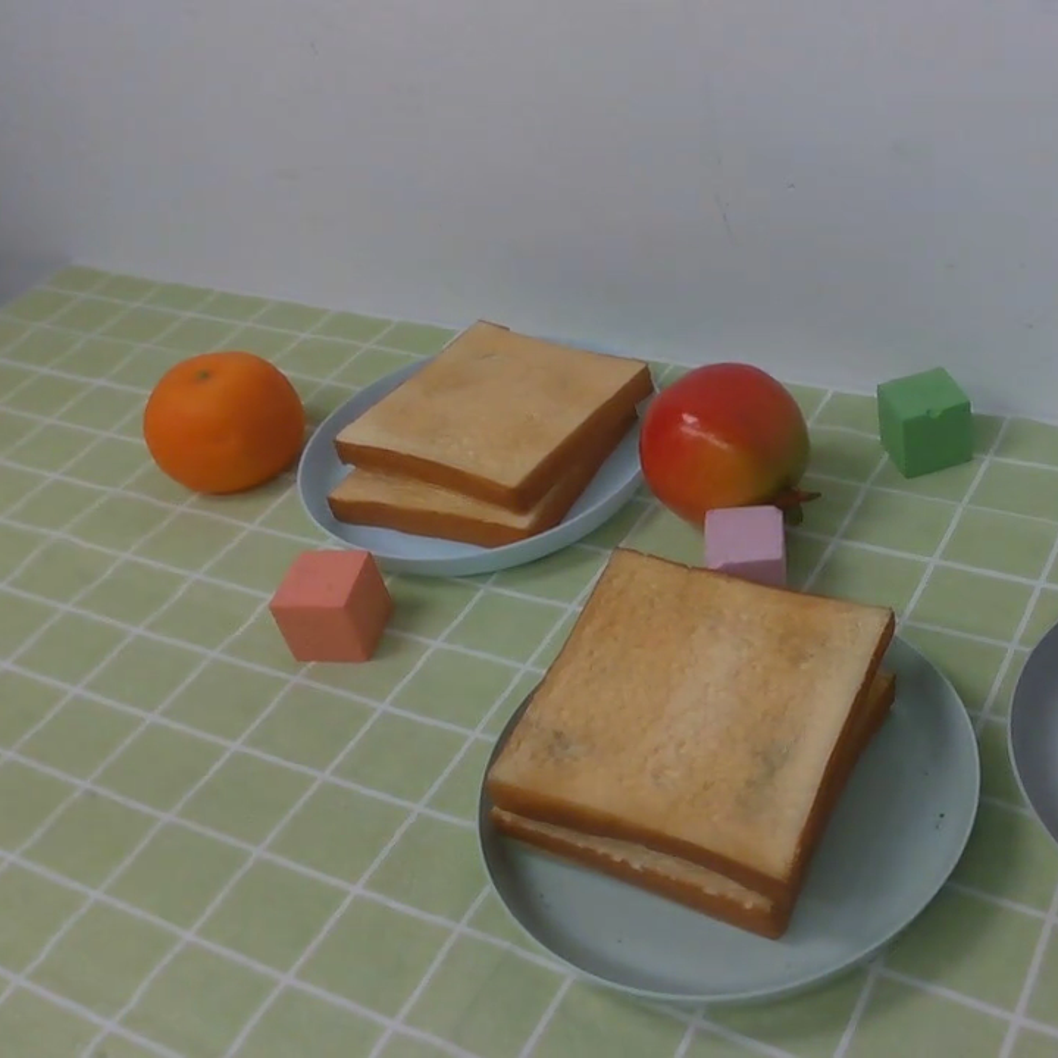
Scanning this photo from top to bottom, which do you reach first, the toast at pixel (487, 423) or the coral cube at pixel (329, 604)? the toast
If the coral cube at pixel (329, 604) must leave the photo by the nearest side, which way does it travel, right or left? left
With a gradient filter shading the upper part of the frame, which of the toast or the coral cube at pixel (329, 604) receives heavier shading? the toast
